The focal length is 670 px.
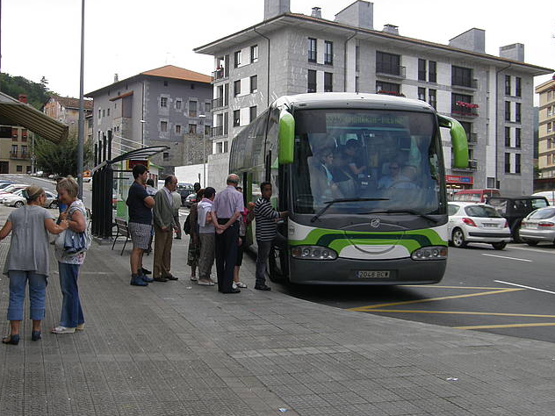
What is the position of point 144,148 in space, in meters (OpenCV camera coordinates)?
(-3.82, -1.70, 19.07)

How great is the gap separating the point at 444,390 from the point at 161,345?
281 centimetres

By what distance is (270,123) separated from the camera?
1323 cm

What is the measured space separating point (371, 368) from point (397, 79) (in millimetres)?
56750

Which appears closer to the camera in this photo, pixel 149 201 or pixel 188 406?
pixel 188 406

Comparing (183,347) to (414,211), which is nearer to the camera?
(183,347)

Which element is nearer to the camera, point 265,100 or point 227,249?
point 227,249

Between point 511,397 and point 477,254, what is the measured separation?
15.7 m

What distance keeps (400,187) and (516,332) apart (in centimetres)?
291

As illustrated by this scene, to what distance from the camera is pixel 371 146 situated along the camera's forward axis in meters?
10.6

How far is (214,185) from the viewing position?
64.0 m

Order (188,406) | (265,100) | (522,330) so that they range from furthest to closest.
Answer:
(265,100), (522,330), (188,406)

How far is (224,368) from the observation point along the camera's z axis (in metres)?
5.91

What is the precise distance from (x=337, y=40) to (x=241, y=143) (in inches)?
1578

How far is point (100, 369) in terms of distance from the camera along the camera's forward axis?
5.68 metres

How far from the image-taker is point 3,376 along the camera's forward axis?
536 cm

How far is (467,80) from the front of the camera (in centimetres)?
6537

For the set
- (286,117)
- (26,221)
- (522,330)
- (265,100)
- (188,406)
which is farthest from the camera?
(265,100)

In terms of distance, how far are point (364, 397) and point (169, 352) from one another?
2.11 metres

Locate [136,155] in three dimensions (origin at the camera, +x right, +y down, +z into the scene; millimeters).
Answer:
(-4074, -1511, 19207)

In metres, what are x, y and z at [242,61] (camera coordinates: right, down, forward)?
(-3.11, -13.13, 59.68)

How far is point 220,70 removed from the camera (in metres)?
63.6

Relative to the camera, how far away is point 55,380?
17.4ft
